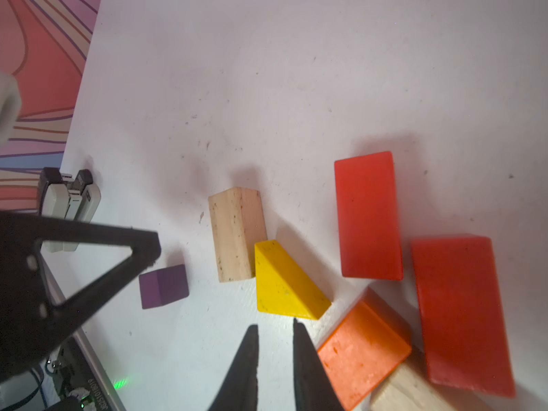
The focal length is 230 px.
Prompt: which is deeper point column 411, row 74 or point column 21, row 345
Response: point column 411, row 74

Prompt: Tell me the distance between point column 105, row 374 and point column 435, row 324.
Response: 36.4 cm

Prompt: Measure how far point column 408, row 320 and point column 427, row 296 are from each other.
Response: 3.5 cm

